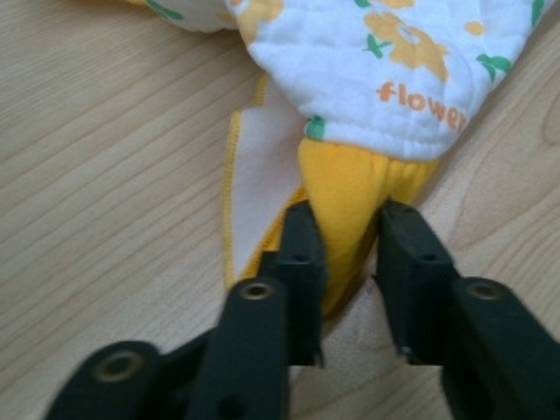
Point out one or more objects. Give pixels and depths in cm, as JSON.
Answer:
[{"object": "orange cuff", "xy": [342, 181], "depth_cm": 9.0}]

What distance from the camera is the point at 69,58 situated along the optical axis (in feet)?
0.560

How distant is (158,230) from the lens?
13.2 cm

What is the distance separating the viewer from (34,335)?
0.121m

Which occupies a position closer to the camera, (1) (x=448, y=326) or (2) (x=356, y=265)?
(1) (x=448, y=326)

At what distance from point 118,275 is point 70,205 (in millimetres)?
34

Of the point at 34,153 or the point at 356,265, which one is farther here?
the point at 34,153

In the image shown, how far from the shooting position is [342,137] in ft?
0.292

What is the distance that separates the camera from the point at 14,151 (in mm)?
151

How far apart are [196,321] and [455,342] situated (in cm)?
7.6

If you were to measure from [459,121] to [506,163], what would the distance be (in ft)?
0.157

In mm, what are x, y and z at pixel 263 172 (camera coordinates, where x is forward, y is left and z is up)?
(119, 5, 12)

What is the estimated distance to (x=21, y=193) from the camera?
143mm

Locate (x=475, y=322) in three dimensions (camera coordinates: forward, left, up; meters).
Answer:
(0.058, -0.031, -0.018)

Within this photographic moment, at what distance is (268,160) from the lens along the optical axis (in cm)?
12.1

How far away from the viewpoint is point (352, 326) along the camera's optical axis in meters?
0.111

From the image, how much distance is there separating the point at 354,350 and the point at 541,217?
7.6 centimetres

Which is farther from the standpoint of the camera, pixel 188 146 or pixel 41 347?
pixel 188 146
